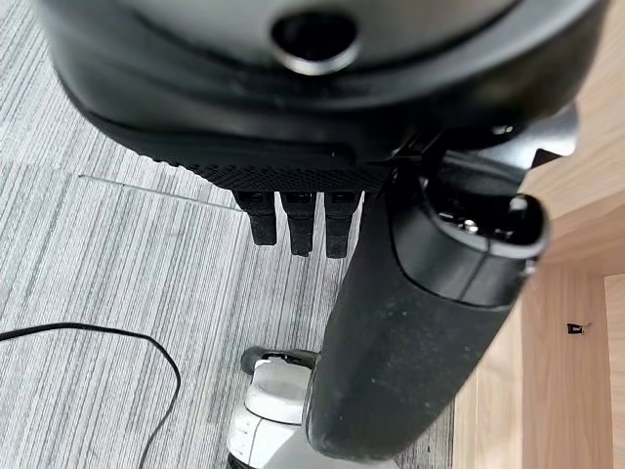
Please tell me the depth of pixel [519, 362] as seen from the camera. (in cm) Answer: 53.6 cm, roughly.
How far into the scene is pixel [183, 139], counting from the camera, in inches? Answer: 2.2 in.
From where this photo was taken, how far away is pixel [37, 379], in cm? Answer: The depth is 52.8 cm.
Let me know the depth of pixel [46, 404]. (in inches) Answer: About 20.6 in.
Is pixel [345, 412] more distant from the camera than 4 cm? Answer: Yes.
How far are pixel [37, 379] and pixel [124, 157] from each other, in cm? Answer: I get 45.8 cm.
